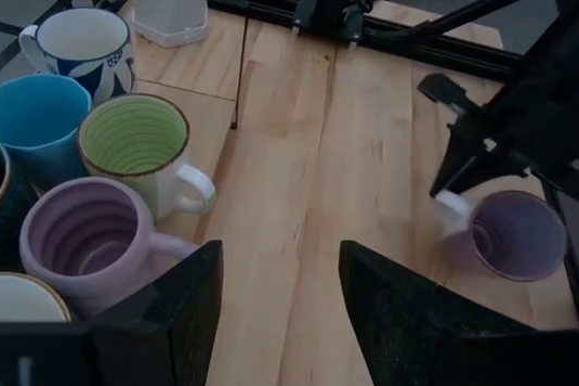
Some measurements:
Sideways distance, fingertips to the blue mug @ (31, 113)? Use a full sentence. For the fingers to line up with the blue mug @ (31, 113), the hand should shift 21.6 cm left.
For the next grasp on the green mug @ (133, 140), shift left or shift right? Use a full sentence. The lateral correction needed for the green mug @ (133, 140) is to the left.
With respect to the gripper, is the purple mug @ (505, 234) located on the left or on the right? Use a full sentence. Aligning the TCP with the purple mug @ (505, 234) requires a shift to the right.
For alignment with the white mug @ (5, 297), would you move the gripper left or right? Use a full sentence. With respect to the fingers, the white mug @ (5, 297) is located on the left.
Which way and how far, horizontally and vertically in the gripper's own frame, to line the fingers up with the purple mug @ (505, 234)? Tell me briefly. The gripper should go 26.4 cm right and 11.1 cm down.
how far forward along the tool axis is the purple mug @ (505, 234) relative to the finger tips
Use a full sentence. Along the gripper's pointing direction, the purple mug @ (505, 234) lies ahead of the fingertips by 24.8 cm.
